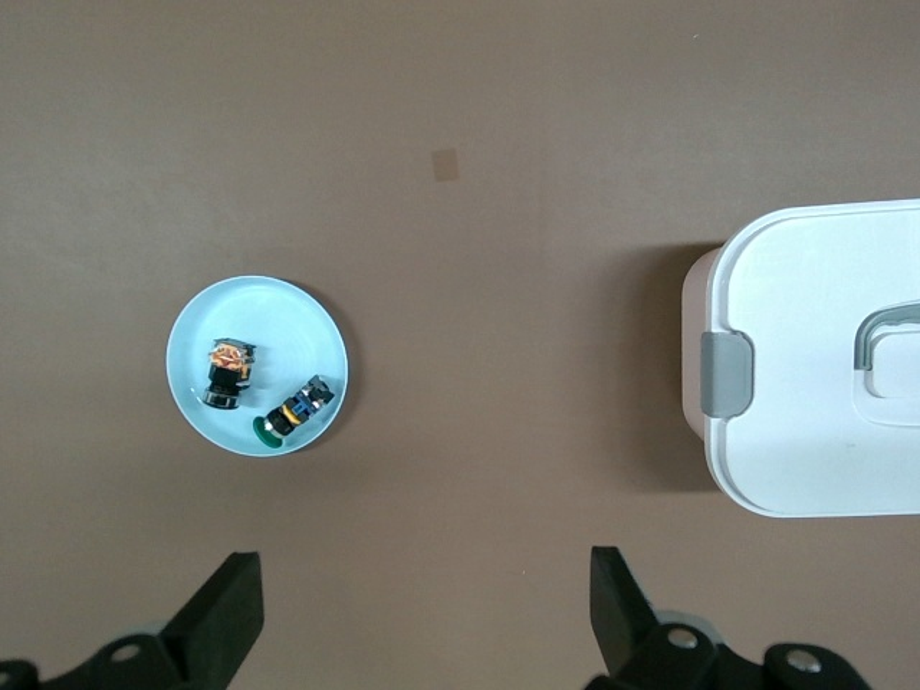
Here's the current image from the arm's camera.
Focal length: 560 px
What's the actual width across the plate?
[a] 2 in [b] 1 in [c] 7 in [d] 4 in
c
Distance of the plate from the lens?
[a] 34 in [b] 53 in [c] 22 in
c
